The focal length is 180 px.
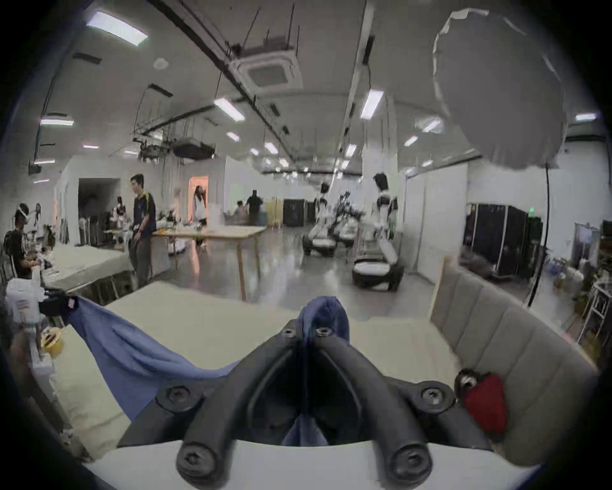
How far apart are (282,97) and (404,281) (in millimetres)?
6747

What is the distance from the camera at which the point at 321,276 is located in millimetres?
2795

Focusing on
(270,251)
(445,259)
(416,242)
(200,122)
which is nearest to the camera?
(445,259)

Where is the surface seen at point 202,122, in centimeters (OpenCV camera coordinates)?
(-461.7, -545.0, 600.1)

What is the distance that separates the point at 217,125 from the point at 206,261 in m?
7.176

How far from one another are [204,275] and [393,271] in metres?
2.799

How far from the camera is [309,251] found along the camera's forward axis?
12.492ft

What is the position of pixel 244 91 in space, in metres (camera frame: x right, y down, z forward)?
(-1.347, -3.377, 2.868)

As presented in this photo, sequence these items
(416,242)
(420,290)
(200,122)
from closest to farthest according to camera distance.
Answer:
(420,290), (416,242), (200,122)

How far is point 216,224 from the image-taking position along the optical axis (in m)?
1.984

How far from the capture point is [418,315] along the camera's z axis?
1.635 m

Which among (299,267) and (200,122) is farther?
(200,122)

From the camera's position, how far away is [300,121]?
6.702 meters

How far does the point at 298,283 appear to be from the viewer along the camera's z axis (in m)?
2.555

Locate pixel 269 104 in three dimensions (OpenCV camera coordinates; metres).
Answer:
(-1.410, -5.374, 5.470)

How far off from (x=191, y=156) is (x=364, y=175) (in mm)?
6595

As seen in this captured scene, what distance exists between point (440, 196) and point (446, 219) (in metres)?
0.387

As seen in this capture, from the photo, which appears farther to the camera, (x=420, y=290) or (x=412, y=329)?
(x=420, y=290)

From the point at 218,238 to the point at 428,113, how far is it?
302.37 inches

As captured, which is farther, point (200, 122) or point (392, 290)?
point (200, 122)

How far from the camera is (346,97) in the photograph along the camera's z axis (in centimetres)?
472.5

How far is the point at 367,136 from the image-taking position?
196.86 inches

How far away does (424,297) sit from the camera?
201.5 cm
